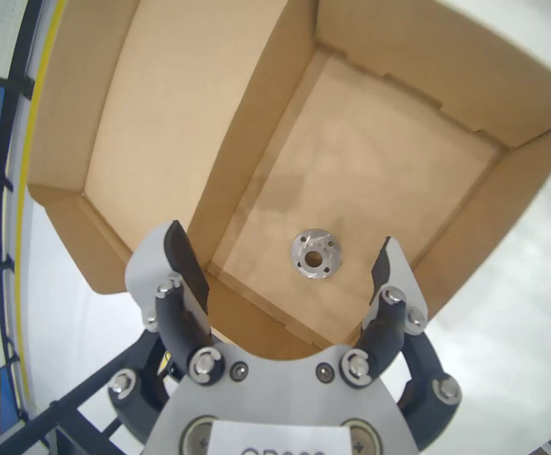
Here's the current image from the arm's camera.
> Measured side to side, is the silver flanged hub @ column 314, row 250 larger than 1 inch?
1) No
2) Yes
2
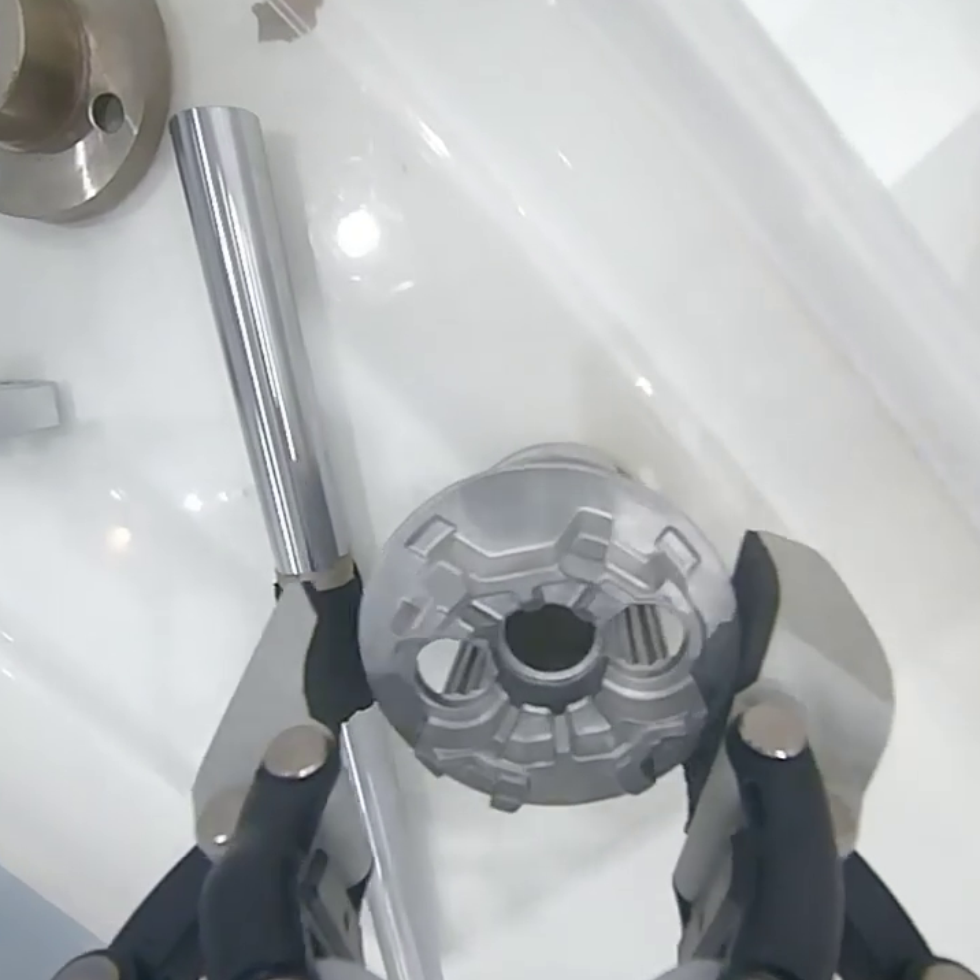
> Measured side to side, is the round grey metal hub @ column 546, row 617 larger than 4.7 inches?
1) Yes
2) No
2
